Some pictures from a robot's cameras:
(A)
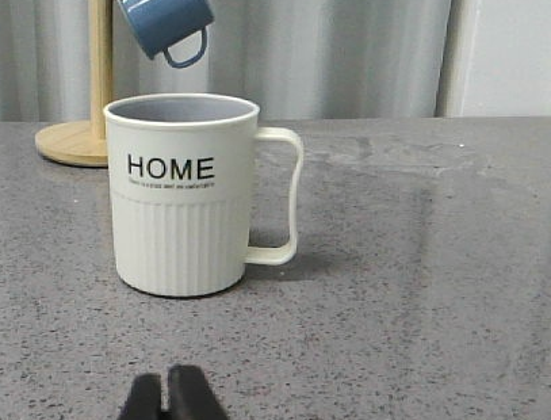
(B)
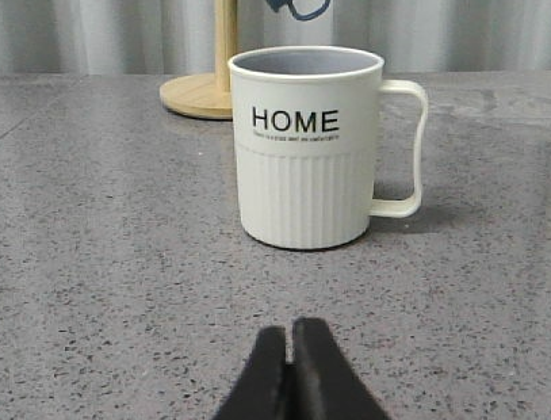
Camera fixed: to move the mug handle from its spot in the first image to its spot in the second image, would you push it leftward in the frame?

no

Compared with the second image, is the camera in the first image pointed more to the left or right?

right

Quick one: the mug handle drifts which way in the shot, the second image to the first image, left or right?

left

